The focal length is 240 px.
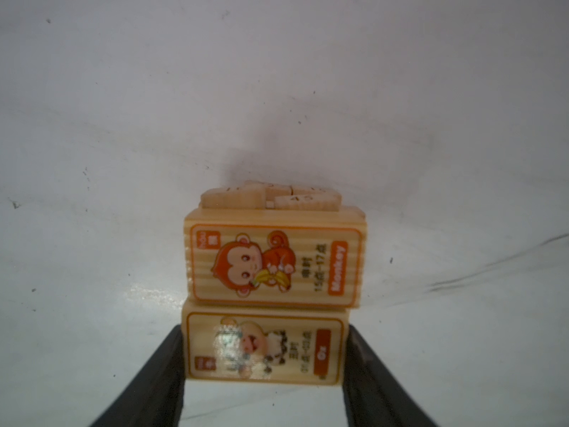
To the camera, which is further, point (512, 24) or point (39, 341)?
point (39, 341)

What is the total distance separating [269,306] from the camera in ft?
0.286

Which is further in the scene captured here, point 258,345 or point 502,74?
point 502,74

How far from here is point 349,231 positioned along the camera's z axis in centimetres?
8.0

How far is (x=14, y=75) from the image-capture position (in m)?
0.110

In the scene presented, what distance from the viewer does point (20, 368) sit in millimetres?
154

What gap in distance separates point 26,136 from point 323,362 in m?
0.184

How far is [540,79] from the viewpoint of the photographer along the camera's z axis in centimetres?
12.8

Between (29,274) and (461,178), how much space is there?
261 millimetres

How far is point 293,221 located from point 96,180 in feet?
0.399

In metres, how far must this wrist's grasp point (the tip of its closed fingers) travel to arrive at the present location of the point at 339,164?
0.089

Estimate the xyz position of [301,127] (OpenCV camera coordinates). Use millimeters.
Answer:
(8, -43, 126)

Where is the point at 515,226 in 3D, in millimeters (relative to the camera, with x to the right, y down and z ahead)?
(127, 6, 147)

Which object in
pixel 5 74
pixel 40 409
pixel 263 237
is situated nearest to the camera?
pixel 263 237

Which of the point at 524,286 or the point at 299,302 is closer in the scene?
the point at 299,302

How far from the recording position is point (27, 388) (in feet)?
0.520

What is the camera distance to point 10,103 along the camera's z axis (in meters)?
0.113

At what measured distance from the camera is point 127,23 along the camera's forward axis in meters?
0.109

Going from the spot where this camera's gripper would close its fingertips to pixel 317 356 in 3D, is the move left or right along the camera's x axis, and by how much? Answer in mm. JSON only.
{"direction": "right", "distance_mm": 22}

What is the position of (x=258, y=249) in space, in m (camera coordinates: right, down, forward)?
(-0.009, 0.011, 0.080)

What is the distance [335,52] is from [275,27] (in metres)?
0.032

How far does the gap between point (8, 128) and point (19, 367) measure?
153 mm

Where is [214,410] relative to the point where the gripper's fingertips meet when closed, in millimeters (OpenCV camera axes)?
(-39, 83, 74)

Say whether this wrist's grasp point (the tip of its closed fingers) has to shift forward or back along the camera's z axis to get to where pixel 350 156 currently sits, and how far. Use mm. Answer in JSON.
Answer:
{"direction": "forward", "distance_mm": 36}

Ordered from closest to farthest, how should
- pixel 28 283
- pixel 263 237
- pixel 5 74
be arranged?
pixel 263 237 → pixel 5 74 → pixel 28 283

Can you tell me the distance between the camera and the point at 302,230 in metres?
0.079

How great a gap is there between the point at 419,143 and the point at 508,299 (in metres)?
0.106
